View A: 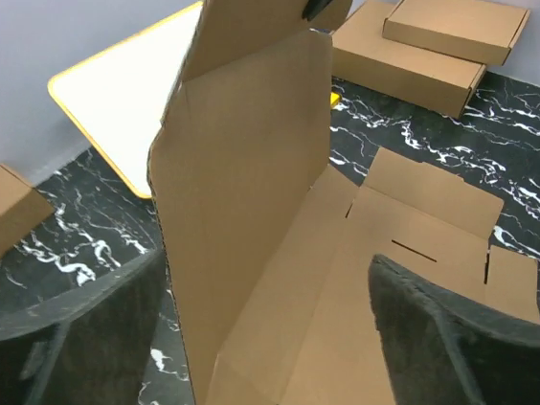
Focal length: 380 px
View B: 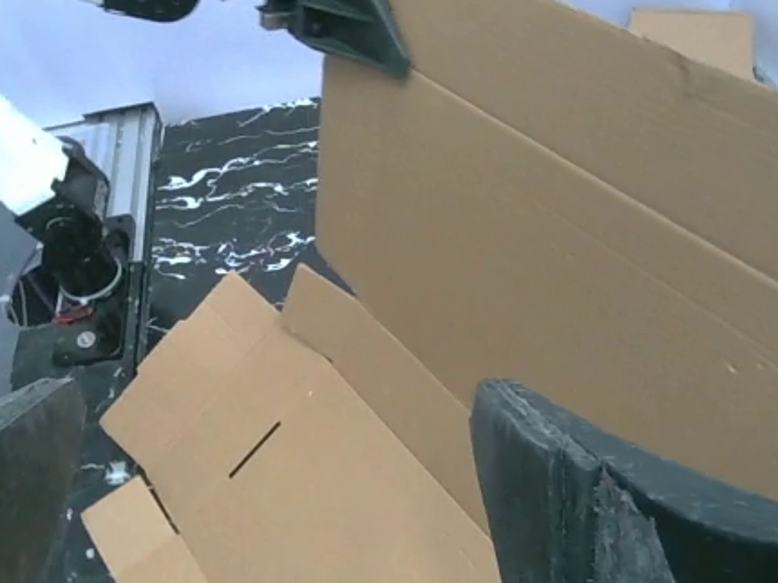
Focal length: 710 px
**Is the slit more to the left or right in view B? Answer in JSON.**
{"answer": "left"}

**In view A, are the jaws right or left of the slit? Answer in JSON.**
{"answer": "left"}

